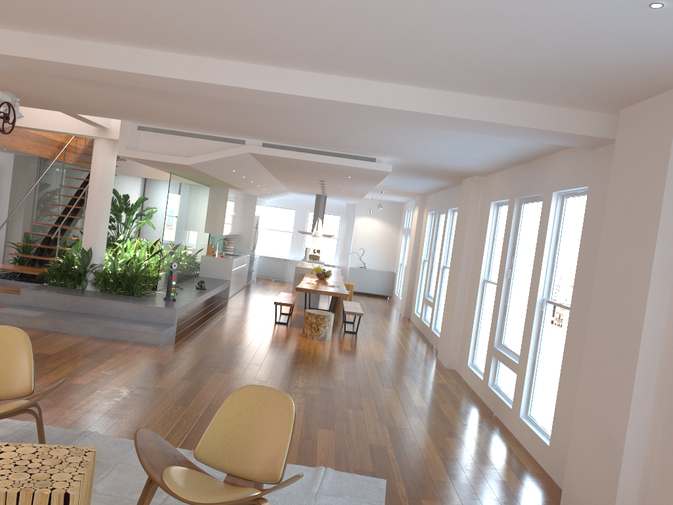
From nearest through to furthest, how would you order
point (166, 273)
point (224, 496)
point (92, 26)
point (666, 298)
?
point (224, 496), point (666, 298), point (92, 26), point (166, 273)

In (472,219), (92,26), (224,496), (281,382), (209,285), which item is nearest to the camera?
(224,496)

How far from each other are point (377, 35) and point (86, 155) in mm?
9389

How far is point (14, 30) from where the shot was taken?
4075 mm

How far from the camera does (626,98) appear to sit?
372 cm

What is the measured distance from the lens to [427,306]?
1123cm

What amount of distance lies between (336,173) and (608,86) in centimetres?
517

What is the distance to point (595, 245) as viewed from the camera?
14.5ft

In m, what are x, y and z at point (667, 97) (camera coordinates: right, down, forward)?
(1.96, -0.92, 3.46)

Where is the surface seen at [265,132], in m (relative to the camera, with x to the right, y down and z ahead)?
(-0.80, -1.37, 6.63)

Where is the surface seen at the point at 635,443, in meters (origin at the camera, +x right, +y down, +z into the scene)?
(1.75, 1.12, 3.41)

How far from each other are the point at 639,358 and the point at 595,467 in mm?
828

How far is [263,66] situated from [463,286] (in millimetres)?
4936

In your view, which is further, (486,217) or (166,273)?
(166,273)

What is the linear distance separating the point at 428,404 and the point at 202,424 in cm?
257

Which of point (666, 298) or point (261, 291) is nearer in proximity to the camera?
point (666, 298)

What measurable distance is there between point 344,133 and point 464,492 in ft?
11.6

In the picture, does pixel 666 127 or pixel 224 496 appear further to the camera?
pixel 666 127

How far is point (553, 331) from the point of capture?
515cm

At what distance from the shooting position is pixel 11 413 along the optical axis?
362 centimetres

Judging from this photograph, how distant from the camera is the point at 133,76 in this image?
425 cm

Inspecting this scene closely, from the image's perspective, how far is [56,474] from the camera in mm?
2505

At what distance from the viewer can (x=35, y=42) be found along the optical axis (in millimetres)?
4091
